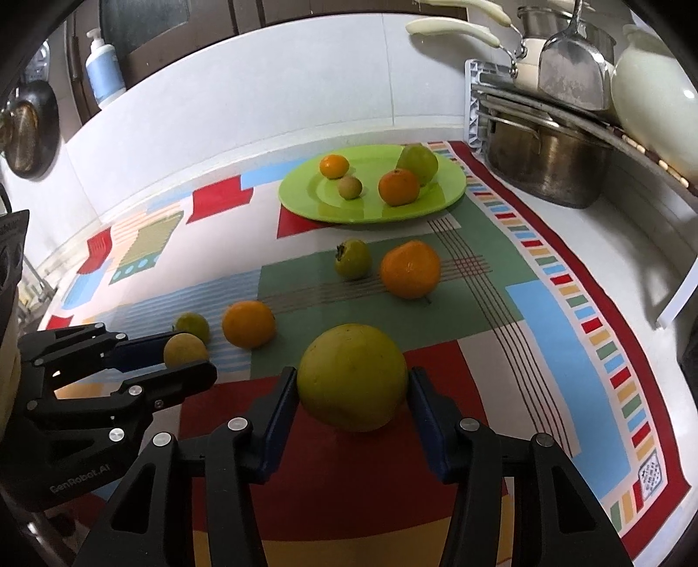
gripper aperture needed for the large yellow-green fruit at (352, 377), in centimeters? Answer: Just about 5cm.
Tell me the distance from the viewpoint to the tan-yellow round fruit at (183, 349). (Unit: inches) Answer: Approximately 5in.
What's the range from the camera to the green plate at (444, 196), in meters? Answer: Somewhere near 0.24m.
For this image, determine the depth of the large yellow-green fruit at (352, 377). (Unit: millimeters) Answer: I'd estimate 98mm.
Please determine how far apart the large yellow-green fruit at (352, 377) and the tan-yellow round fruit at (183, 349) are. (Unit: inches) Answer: approx 4in
